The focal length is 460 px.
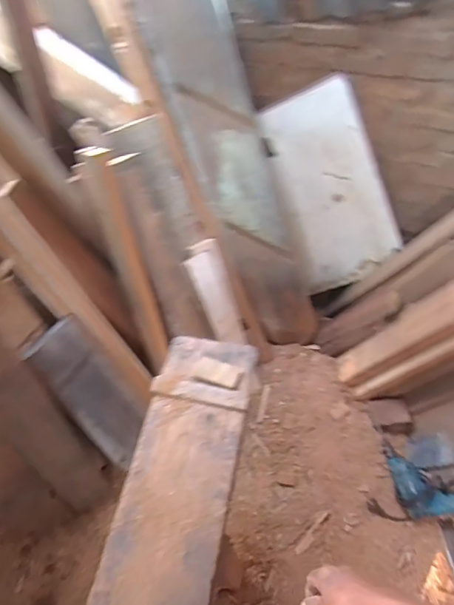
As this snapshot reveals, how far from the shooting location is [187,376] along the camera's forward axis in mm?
934

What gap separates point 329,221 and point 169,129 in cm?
56.6

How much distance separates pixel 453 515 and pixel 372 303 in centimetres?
63.3

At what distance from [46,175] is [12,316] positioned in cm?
32.8

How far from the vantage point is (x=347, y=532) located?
129.4cm

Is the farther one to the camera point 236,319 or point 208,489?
point 236,319

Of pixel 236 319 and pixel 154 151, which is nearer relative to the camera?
pixel 154 151

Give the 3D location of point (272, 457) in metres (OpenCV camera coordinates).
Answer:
(0.136, 0.465, 1.374)

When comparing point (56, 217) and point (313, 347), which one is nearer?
point (56, 217)

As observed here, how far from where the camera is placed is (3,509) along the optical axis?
105.8cm

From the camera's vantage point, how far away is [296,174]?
1383 mm

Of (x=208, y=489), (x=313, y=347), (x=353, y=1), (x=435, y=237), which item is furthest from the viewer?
(x=313, y=347)

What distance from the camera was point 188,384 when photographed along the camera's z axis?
90.9 cm

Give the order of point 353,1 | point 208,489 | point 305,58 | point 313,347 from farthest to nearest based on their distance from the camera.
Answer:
point 313,347, point 305,58, point 353,1, point 208,489

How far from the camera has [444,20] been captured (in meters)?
1.046

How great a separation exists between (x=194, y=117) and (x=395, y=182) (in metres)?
0.694

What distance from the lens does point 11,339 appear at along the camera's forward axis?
39.44 inches

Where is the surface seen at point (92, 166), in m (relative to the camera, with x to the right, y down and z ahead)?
(-0.293, -0.298, 1.001)

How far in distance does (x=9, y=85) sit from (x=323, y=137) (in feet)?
2.742

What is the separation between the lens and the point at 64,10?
117.3 cm

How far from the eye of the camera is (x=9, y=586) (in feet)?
3.472

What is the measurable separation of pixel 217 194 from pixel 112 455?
2.562ft

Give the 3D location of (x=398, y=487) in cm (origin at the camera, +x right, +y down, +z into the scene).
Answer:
(49.4, 53.2, 132.2)
